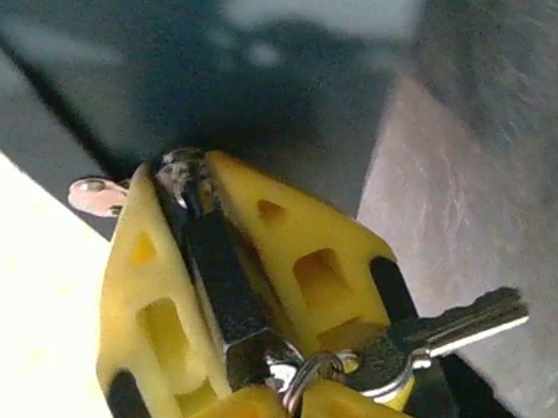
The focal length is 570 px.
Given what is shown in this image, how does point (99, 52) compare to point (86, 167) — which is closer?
point (99, 52)

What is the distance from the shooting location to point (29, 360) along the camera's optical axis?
2.592ft

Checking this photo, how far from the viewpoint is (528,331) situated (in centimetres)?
18.0

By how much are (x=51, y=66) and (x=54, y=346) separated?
0.787m

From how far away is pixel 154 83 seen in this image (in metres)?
0.098

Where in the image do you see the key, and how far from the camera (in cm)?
[455, 325], 10.0 cm

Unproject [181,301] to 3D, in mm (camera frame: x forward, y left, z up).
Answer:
(100, 17, -16)

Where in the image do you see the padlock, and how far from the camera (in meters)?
(218,276), 0.093 meters

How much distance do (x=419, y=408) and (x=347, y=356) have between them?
0.020m

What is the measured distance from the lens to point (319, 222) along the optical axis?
0.345 ft

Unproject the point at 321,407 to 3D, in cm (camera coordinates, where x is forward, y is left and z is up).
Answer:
(8.1, -0.6, -2.8)

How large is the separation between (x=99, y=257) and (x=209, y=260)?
78.7cm

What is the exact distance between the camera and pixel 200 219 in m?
0.101

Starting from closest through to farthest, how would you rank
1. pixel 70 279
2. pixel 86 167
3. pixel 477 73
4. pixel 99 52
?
pixel 99 52, pixel 86 167, pixel 477 73, pixel 70 279

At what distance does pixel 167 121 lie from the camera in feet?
0.349

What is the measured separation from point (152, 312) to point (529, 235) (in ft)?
0.346

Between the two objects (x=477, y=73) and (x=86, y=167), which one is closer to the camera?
(x=86, y=167)

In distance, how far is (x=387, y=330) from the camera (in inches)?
3.98

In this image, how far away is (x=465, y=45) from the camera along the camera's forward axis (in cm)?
14.2
